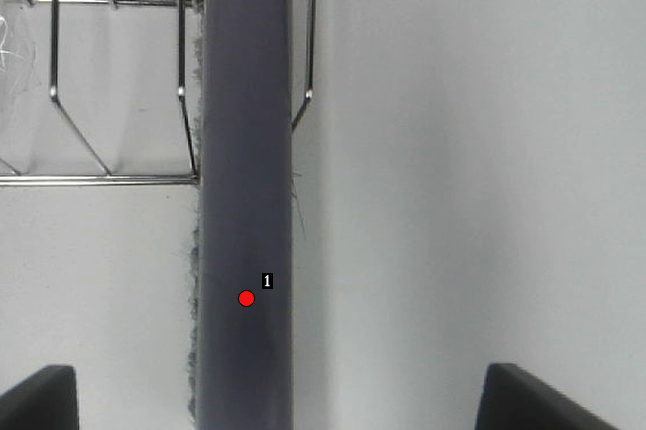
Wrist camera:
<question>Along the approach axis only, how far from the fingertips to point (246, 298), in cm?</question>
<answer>5.0 cm more.</answer>
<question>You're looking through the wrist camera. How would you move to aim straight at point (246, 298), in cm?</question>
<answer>0.9 cm left and 0.1 cm up, then it's aligned.</answer>
